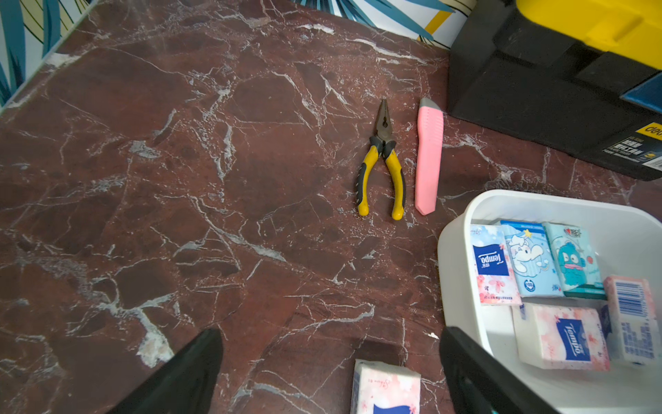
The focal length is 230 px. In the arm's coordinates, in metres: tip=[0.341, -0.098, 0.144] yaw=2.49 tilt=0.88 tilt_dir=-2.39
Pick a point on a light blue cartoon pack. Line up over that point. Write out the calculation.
Light blue cartoon pack: pixel (534, 268)
Where the gripper would land: (301, 322)
Offset right in the picture ≈ 0.232 m
Offset up in the picture ≈ 0.046 m
Picture right, in the arm's axes = (cos(yaw), sin(yaw)) = (cos(2.49), sin(2.49)) = (-0.795, 0.606)
Picture up, in the arm's axes = (-sin(yaw), cos(yaw)) = (-0.606, -0.795)
Move = offset right * picture right + offset up * picture up = 0.232 * (-0.795, 0.606) + 0.046 * (-0.606, -0.795) = (-0.212, 0.104) m
Goal = tip + move = (0.341, -0.098) + (-0.212, 0.104) = (0.129, 0.006) m
Distance to move = sqrt((-0.212)^2 + 0.104^2) = 0.236 m
Already lined up (within 0.02 m)? 0.236 >= 0.02, so no
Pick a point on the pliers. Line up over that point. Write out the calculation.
Pliers: pixel (382, 144)
Where the gripper would land: (301, 322)
Offset right in the picture ≈ 0.091 m
Offset up in the picture ≈ 0.188 m
Picture right, in the arm's axes = (cos(yaw), sin(yaw)) = (cos(2.49), sin(2.49)) = (-0.795, 0.606)
Picture up, in the arm's axes = (-sin(yaw), cos(yaw)) = (-0.606, -0.795)
Move = offset right * picture right + offset up * picture up = 0.091 * (-0.795, 0.606) + 0.188 * (-0.606, -0.795) = (-0.186, -0.094) m
Goal = tip + move = (0.341, -0.098) + (-0.186, -0.094) = (0.155, -0.192) m
Distance to move = sqrt((-0.186)^2 + (-0.094)^2) = 0.208 m
Already lined up (within 0.02 m)? 0.208 >= 0.02, so no
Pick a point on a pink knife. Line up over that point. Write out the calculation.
Pink knife: pixel (431, 115)
Where the gripper would land: (301, 322)
Offset right in the picture ≈ 0.158 m
Offset up in the picture ≈ 0.233 m
Picture right, in the arm's axes = (cos(yaw), sin(yaw)) = (cos(2.49), sin(2.49)) = (-0.795, 0.606)
Picture up, in the arm's axes = (-sin(yaw), cos(yaw)) = (-0.606, -0.795)
Move = offset right * picture right + offset up * picture up = 0.158 * (-0.795, 0.606) + 0.233 * (-0.606, -0.795) = (-0.267, -0.089) m
Goal = tip + move = (0.341, -0.098) + (-0.267, -0.089) = (0.074, -0.187) m
Distance to move = sqrt((-0.267)^2 + (-0.089)^2) = 0.281 m
Already lined up (within 0.02 m)? 0.281 >= 0.02, so no
